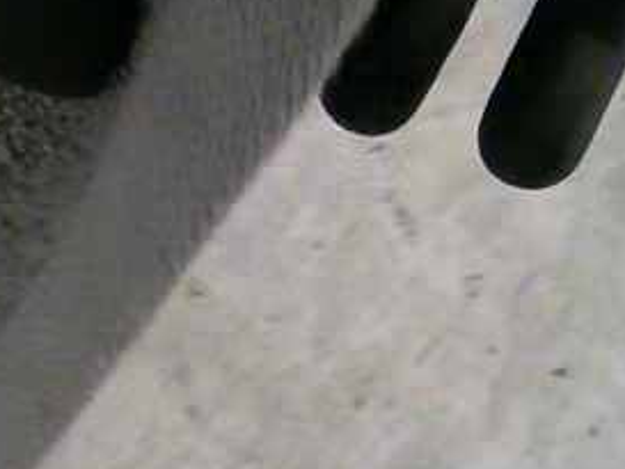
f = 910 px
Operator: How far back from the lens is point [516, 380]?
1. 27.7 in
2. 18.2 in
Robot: 1
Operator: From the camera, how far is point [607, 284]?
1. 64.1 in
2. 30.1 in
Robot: 2
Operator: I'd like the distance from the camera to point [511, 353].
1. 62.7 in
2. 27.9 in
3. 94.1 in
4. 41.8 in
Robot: 2
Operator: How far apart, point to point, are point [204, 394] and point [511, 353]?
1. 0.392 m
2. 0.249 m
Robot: 2
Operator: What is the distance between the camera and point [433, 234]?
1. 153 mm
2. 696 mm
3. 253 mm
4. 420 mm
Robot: 2
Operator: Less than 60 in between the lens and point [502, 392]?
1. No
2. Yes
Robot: 2
